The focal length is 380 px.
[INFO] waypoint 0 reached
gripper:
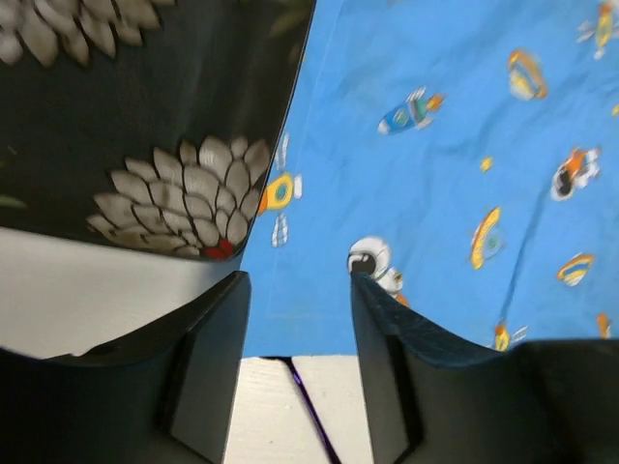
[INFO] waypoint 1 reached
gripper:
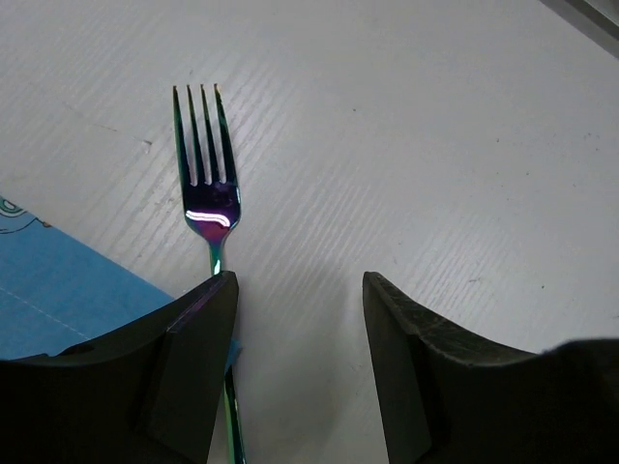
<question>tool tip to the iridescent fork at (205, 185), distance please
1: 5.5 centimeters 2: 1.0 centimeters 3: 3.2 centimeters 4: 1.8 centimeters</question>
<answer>1</answer>
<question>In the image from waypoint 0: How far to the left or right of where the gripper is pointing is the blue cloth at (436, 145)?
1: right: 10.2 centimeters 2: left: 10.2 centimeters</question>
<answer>1</answer>
